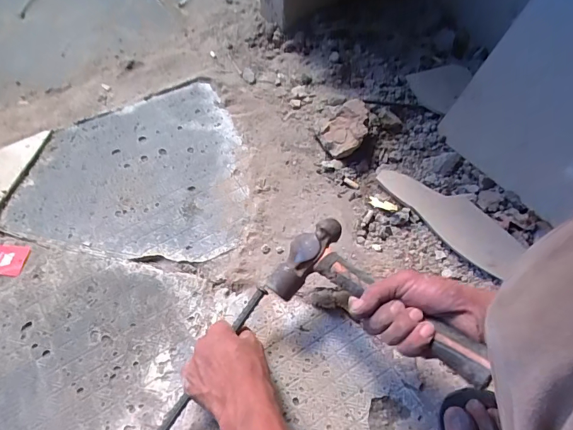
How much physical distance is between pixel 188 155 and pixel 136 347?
0.324 meters

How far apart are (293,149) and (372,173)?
0.145 metres

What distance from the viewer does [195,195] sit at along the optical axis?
64.8 centimetres

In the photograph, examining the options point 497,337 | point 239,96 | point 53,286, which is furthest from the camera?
point 239,96

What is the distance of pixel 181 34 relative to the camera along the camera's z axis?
3.110ft

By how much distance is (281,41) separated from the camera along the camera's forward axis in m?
0.868

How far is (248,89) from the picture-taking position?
0.792 metres

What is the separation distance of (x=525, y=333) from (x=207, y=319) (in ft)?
1.465

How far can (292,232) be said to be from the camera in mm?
610

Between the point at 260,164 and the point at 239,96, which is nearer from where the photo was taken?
the point at 260,164

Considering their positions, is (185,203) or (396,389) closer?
(396,389)

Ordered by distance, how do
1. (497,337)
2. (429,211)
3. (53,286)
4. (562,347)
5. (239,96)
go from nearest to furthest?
1. (562,347)
2. (497,337)
3. (53,286)
4. (429,211)
5. (239,96)

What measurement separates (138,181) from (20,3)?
0.702 meters

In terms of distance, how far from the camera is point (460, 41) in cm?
78.3

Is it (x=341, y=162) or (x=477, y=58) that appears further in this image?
(x=477, y=58)

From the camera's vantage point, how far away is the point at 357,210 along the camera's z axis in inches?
25.52

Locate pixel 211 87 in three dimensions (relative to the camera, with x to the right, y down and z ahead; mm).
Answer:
(-149, -254, 792)

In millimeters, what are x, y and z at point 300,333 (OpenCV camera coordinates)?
(19, 158, 533)

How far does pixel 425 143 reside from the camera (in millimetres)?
713

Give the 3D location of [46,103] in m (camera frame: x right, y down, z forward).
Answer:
(-0.460, -0.215, 0.765)

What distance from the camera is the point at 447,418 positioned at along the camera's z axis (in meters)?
0.460

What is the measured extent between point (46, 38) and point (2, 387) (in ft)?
2.465

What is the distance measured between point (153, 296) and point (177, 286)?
34 mm
